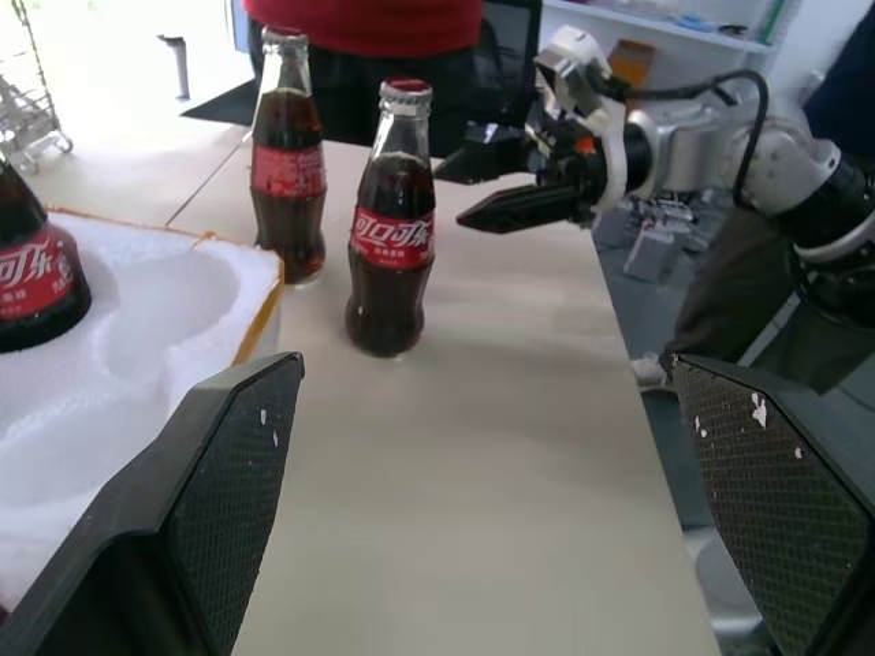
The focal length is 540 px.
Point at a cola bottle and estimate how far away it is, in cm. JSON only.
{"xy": [287, 185], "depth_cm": 38.0}
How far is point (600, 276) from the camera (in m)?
0.51
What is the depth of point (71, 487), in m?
0.17
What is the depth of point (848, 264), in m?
0.35
